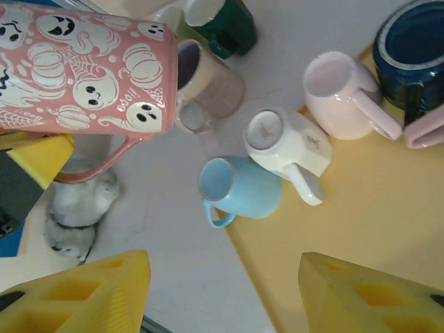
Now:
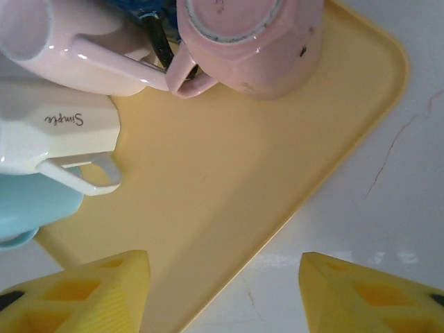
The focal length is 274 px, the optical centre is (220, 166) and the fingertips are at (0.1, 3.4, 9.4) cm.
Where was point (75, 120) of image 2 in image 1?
[316, 144]
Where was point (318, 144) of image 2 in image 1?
out of view
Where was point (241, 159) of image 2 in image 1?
out of view
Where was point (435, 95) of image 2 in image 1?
out of view
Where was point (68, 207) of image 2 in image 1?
[265, 210]
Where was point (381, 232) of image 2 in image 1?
out of view
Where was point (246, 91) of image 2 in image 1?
out of view
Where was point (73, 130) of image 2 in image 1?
[313, 150]
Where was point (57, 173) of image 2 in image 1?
[295, 175]
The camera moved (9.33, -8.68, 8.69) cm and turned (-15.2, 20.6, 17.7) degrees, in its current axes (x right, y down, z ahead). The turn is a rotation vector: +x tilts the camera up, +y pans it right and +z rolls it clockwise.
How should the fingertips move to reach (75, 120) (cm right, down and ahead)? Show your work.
Same point in image 1: (316, 144)
Lens distortion: small
With the camera's turn undone = (316, 144) rotated by (15.2, -20.6, -17.7) degrees = (195, 57)
Disparity in x = 195 - 75 = 120 px
Pixels from centre = 195 - 220 = -25 px
Depth = (focal length * move right - pixels from centre * move ahead) / disparity = (274 * 9.33 - (-25) * 8.69) / 120 = (2556.42 - (-217.25)) / 120 = 2773.67 / 120 = 23.1 cm
Right of the camera: about -12.3 cm
Down from the camera: about -4.0 cm
Offset = (right, down, depth) - fingertips = (-12.3, -4.0, 23.1) - (0.1, 3.4, 9.4) = (-12.4, -7.4, 13.7) cm
Is that point where the fingertips would close? no
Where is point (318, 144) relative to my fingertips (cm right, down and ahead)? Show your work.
Same point in image 1: out of view, so can't triangulate
Depth by eye: about 22.3 cm
Right of the camera = (x - centre x) * depth / focal length = (318 - 220) * 22.3 / 274 = 8.0 cm
Down from the camera = (y - centre y) * depth / focal length = (144 - 166) * 22.3 / 274 = -1.8 cm
Offset = (right, down, depth) - fingertips = (8.0, -1.8, 22.3) - (0.1, 3.4, 9.4) = (7.9, -5.2, 12.9) cm
Is that point where the fingertips would close? no
